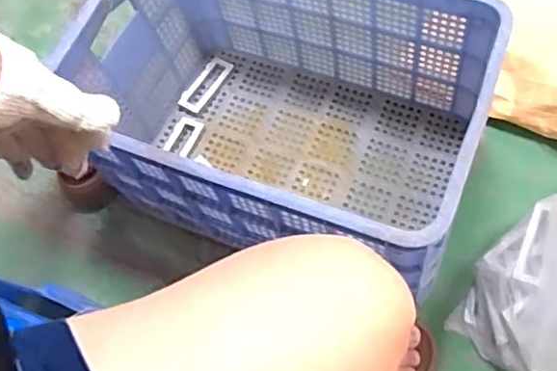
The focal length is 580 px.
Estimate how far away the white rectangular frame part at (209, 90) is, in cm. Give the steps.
Endpoints: (227, 60), (184, 112)
Actual span ≈ 11.9 cm
Span in the image = sqrt((227 - 184)^2 + (112 - 60)^2) = 67 px
Depth = focal length * actual span / span in the image = 580 * 11.9 / 67 = 103.0 cm
